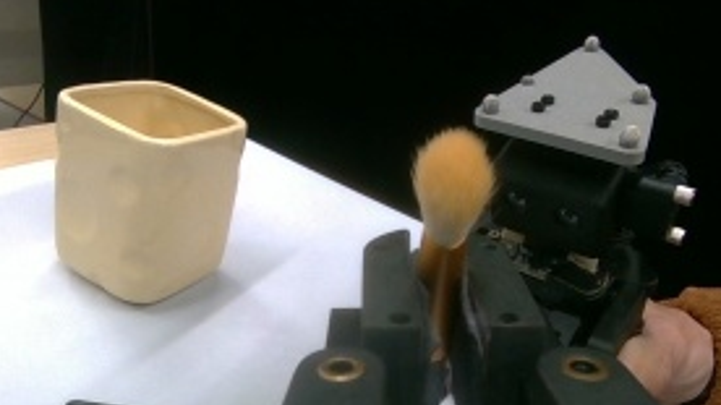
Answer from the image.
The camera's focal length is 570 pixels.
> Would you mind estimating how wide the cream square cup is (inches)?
3.9
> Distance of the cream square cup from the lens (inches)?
11.2
